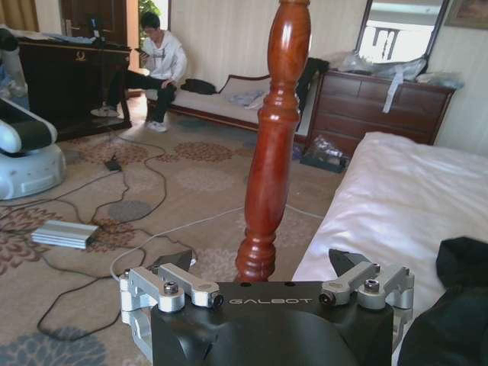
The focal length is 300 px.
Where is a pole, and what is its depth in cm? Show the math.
Pixel: (274, 152)
Opposite edges: (257, 138), (292, 143)
Apparent span = sqrt((292 - 257)^2 + (143 - 138)^2) = 35 px
Actual span: about 7.5 cm
Distance from the camera = focal length * actual span / apparent span = 300 * 7.5 / 35 = 64.3 cm
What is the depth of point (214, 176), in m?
2.415
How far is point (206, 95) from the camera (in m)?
3.494
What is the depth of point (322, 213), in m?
2.070
